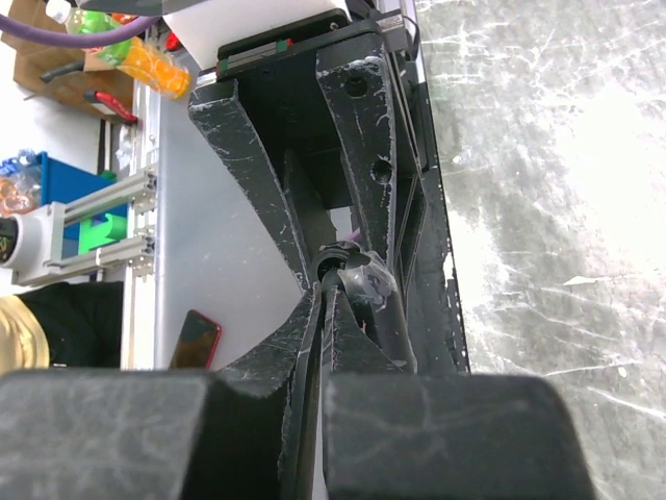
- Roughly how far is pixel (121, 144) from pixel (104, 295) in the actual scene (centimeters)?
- Roughly 151.5 cm
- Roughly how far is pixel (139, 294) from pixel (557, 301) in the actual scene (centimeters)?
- Roughly 64.7 cm
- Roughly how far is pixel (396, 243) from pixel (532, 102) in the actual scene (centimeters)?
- Roughly 36.8 cm
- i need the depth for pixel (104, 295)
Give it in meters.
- Roughly 1.014 m
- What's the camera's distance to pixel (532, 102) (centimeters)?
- Roughly 44.4 cm
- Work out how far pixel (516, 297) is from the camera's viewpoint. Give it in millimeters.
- Roughly 417 mm
